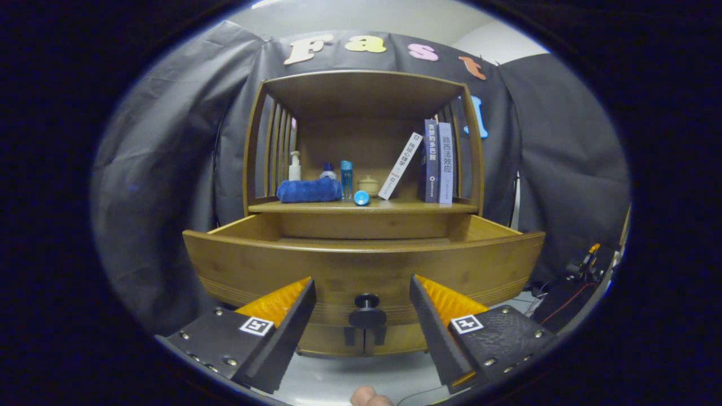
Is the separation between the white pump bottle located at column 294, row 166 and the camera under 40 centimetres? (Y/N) N
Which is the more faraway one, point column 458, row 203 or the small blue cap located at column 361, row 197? point column 458, row 203
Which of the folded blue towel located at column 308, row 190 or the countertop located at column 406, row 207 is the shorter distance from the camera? the countertop
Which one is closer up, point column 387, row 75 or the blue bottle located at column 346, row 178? point column 387, row 75
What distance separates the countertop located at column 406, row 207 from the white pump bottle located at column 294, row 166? 42 centimetres
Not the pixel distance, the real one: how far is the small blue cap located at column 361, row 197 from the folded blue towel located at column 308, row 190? 15 centimetres
